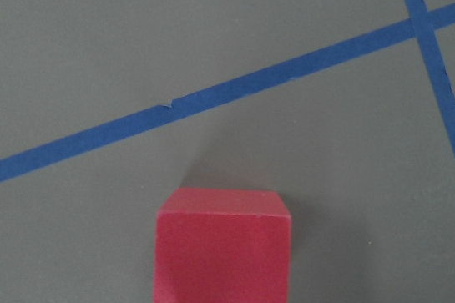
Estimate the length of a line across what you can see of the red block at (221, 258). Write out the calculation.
Physical size ~ 4.9 cm
Opposite edges: (155, 256), (289, 261)
Size in pixels = sqrt((289 - 155)**2 + (261 - 256)**2) = 134 px
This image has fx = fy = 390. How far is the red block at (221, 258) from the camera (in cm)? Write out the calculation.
Distance from the camera = focal length * physical size / size in pixels = 390 * 4.9 / 134 = 14.3 cm
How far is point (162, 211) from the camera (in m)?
0.140
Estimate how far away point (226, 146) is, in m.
0.190
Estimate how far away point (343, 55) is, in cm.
19.3
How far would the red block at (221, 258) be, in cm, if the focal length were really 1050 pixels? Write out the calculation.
Distance from the camera = focal length * physical size / size in pixels = 1050 * 4.9 / 134 = 38.4 cm
